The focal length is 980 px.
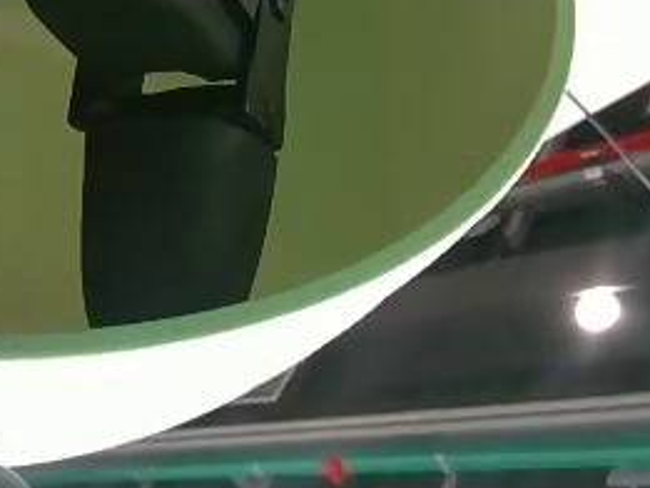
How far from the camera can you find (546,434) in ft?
9.851

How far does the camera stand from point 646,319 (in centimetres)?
367.0

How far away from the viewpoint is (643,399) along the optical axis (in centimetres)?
287.1

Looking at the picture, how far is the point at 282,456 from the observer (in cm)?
358.3

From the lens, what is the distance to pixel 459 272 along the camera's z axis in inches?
167.40

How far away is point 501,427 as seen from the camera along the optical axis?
3101mm
